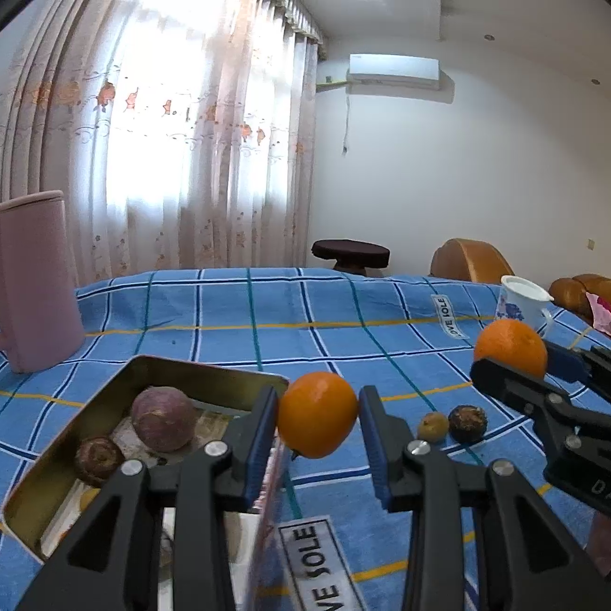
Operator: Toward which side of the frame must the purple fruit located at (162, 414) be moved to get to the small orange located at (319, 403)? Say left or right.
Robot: right
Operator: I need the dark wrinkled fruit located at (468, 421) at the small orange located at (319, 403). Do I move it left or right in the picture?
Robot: left
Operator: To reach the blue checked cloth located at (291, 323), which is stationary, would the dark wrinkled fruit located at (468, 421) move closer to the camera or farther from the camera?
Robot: farther
